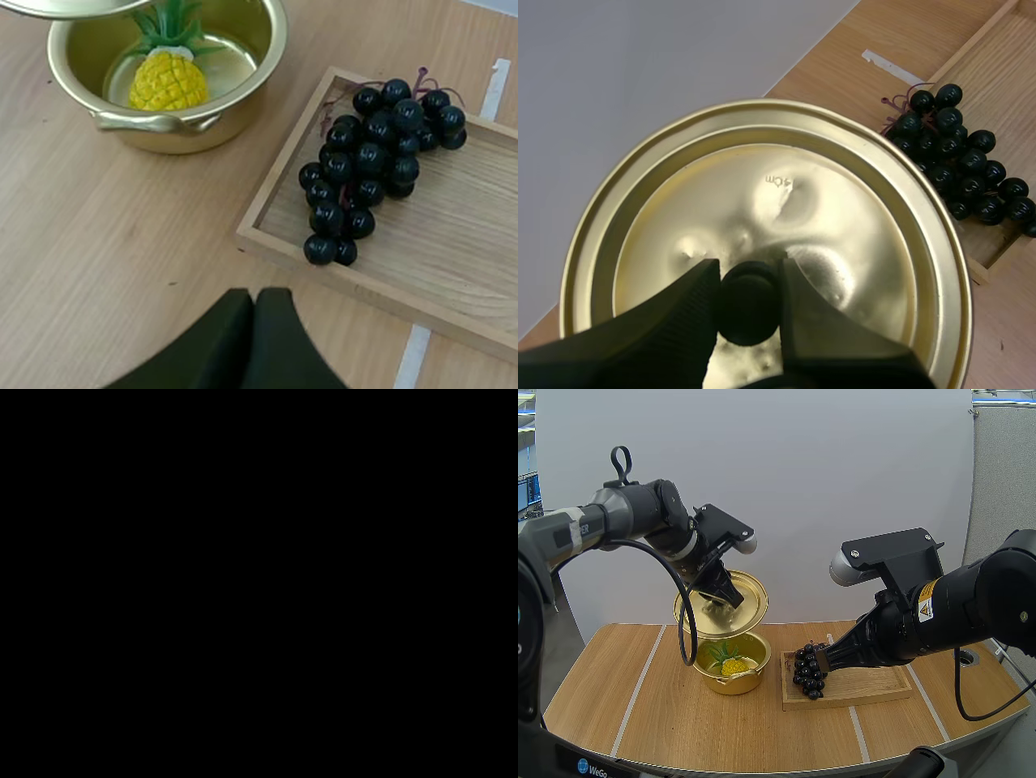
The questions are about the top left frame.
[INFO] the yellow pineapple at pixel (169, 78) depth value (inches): 15.3
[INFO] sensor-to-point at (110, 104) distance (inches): 14.1
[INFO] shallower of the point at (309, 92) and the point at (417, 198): point at (417, 198)
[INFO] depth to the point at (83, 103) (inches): 14.3
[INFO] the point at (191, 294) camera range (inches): 14.7
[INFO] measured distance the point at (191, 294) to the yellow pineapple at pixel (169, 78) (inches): 5.8
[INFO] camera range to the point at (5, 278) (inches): 15.3
